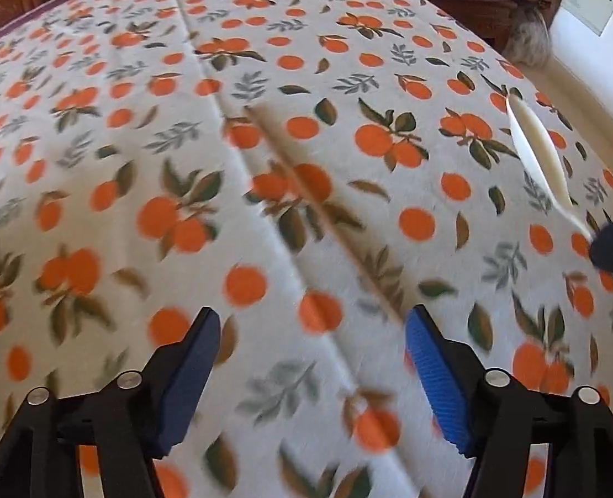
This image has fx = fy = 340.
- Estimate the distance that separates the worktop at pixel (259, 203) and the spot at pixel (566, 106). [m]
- 1.601 m
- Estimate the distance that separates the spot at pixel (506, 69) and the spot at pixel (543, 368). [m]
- 0.284 m
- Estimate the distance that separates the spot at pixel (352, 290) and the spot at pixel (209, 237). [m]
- 0.076 m
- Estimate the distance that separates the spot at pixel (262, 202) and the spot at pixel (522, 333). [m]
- 0.159 m
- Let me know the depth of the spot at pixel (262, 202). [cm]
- 18.0 cm
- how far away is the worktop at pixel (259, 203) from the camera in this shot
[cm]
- 17.9 cm
